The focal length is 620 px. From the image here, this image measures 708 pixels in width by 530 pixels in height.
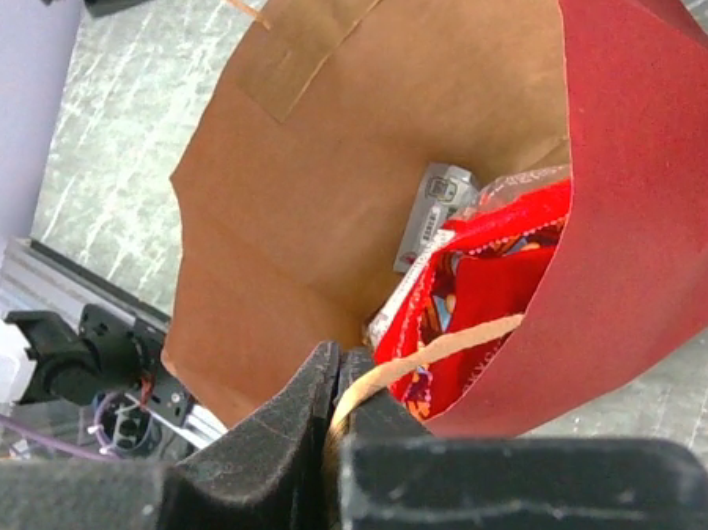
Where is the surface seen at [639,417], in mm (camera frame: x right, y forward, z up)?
(202, 429, -108)

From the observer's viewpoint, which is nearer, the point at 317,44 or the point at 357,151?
the point at 317,44

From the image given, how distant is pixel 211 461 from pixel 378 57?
337 mm

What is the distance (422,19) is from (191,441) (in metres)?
0.483

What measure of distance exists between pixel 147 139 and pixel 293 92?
398 millimetres

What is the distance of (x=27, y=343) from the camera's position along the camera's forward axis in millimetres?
557

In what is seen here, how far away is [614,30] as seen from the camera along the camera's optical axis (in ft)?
0.605

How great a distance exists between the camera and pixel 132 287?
2.345ft

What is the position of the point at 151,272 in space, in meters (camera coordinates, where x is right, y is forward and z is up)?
(-0.227, 0.699, -0.009)

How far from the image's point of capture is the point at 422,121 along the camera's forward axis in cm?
40.7

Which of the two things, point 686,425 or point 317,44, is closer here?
point 317,44

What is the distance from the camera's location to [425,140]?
1.364 feet

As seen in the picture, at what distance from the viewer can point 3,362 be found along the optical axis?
53.3cm

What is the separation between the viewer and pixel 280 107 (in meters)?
0.371

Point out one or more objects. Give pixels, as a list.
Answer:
- silver packet (439, 213)

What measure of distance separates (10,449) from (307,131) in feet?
2.255

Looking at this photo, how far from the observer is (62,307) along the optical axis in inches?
30.50

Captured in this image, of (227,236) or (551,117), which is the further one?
(551,117)
